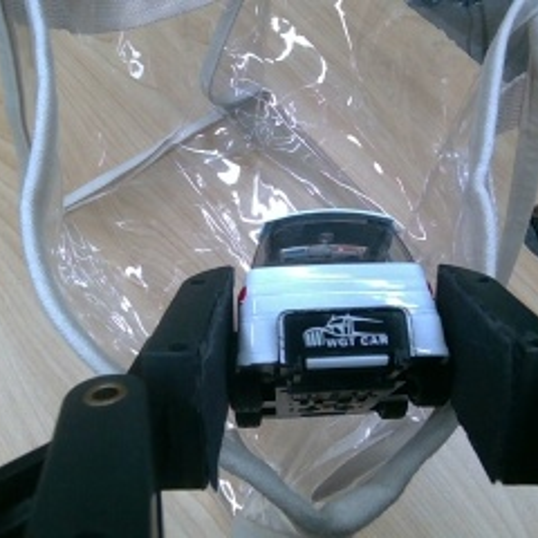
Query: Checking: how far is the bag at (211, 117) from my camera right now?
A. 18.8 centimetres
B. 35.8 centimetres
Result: B
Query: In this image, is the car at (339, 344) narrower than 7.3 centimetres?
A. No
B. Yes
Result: B
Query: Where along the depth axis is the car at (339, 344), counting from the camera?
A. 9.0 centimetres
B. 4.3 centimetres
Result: A
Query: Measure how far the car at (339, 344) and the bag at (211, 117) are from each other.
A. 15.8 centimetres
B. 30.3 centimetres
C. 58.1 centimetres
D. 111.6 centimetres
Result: B
